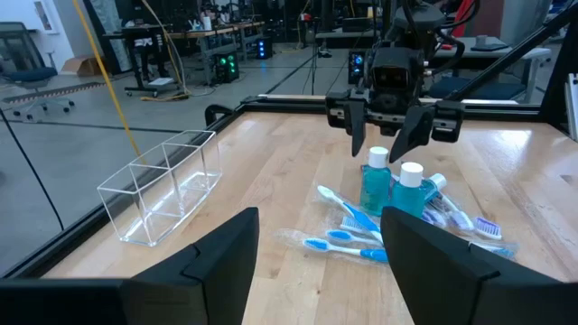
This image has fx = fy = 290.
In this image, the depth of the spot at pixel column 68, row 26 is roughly 485.5 cm.
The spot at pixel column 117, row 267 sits 32.7 cm from the camera.
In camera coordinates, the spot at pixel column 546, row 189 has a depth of 42.2 cm.
